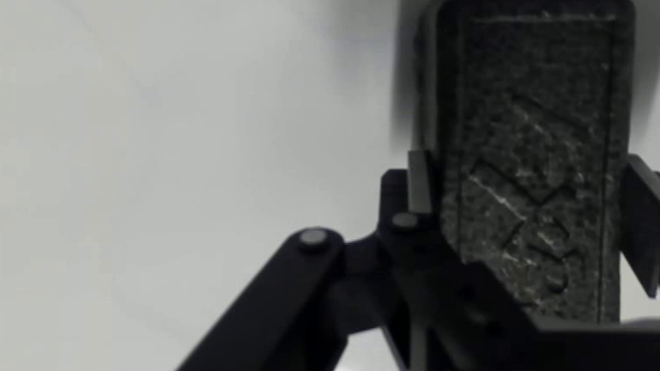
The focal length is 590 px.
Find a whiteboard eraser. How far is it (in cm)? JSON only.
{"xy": [538, 64], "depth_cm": 14.8}
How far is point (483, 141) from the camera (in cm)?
15.0
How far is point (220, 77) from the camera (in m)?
0.166
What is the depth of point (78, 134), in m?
0.166
